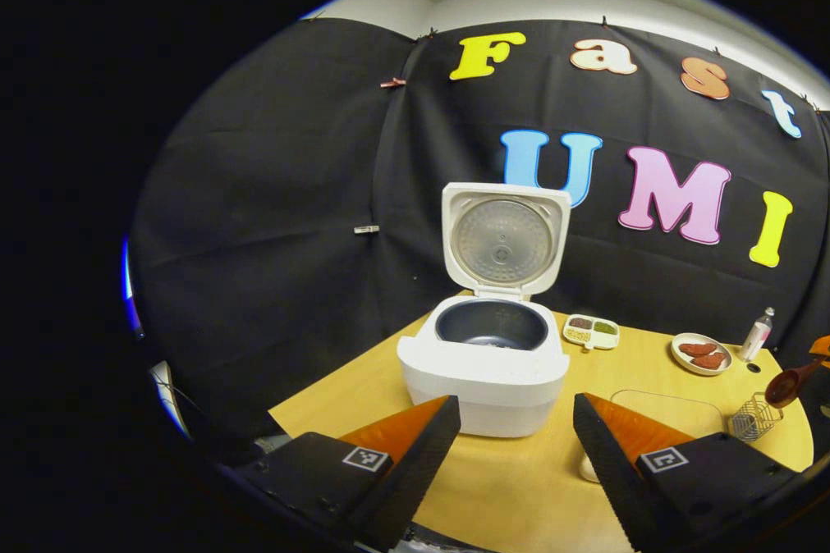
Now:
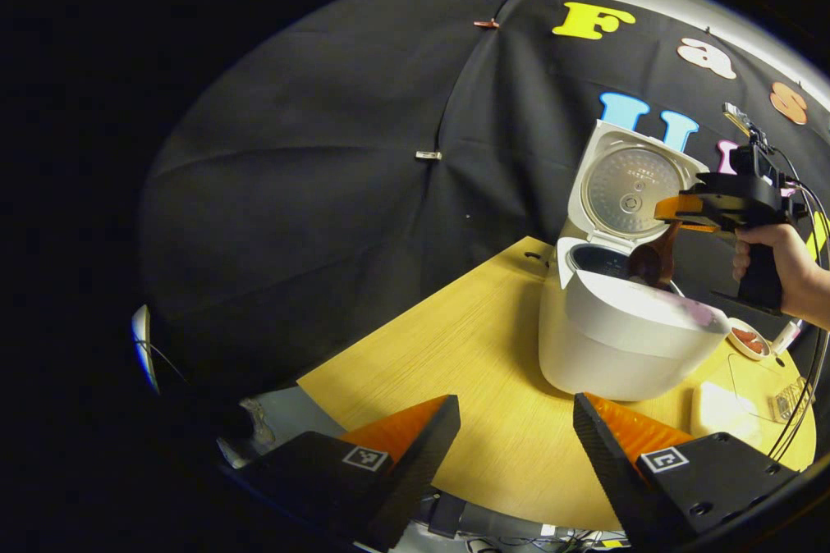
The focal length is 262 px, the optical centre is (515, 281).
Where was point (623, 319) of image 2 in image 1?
[423, 375]
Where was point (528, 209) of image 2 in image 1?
hidden
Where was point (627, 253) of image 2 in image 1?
[517, 300]
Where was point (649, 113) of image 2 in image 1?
[549, 142]
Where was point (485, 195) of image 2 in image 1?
[422, 256]
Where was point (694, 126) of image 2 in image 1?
[598, 142]
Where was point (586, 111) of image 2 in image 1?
[491, 157]
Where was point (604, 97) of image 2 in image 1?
[504, 137]
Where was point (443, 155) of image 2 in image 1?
[380, 226]
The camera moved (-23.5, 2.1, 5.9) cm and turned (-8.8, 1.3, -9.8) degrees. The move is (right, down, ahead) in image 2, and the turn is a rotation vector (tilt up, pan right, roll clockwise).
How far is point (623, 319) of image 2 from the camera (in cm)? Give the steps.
Match in image 1: (423, 375)
Lens distortion: too large to triangulate
Estimated depth ≈ 23.3 cm
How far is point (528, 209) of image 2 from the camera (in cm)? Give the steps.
Match in image 1: hidden, so can't triangulate
Estimated depth ≈ 86.0 cm
